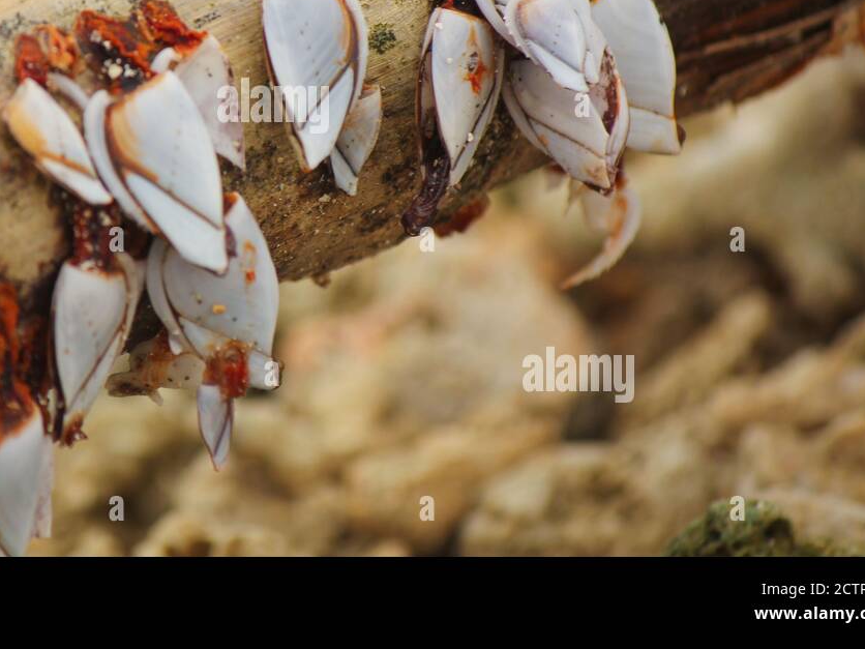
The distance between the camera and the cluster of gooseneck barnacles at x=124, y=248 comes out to 10.3 in.
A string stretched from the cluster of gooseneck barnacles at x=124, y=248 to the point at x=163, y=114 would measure 0.8 in.
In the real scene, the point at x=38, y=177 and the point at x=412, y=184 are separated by 2.5 in, point to point.
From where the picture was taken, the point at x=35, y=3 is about 10.5 in away.
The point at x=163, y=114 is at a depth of 10.1 in.
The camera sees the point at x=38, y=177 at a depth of 10.1 in.
